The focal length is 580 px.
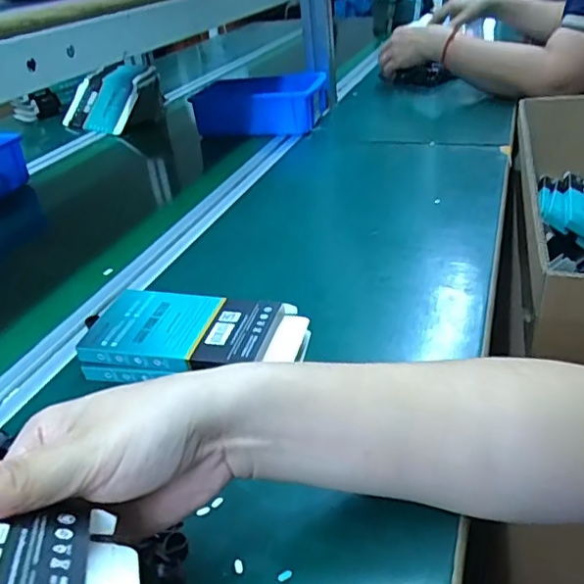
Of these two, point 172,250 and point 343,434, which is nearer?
point 343,434

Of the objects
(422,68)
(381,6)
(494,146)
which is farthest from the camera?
(381,6)

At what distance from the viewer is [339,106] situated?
1.02 m

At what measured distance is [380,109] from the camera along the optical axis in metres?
1.07

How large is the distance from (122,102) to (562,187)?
714mm

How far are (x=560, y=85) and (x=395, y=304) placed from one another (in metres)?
0.63

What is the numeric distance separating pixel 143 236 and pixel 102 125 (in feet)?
0.73

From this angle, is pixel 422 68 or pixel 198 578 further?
pixel 422 68

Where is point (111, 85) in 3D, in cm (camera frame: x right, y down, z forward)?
(-31.5, -36.0, 101.6)

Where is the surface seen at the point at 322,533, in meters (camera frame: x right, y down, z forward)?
(0.016, 0.125, 0.302)

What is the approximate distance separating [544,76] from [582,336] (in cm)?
57.8

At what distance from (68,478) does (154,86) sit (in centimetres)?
95.9

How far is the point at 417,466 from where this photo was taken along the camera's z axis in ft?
0.91

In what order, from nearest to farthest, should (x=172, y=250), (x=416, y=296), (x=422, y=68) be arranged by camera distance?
(x=416, y=296) → (x=172, y=250) → (x=422, y=68)

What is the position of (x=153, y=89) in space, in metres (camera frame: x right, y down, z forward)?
(-0.251, -0.366, 1.055)

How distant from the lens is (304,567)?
11.37 inches

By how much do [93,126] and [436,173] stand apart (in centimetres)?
63.0

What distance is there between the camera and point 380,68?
3.517ft

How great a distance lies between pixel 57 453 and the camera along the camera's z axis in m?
0.21

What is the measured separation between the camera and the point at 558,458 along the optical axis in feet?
0.93

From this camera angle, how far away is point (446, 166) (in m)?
0.73

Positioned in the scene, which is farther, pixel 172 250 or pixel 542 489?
pixel 172 250

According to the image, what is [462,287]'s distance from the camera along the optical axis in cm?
48.6
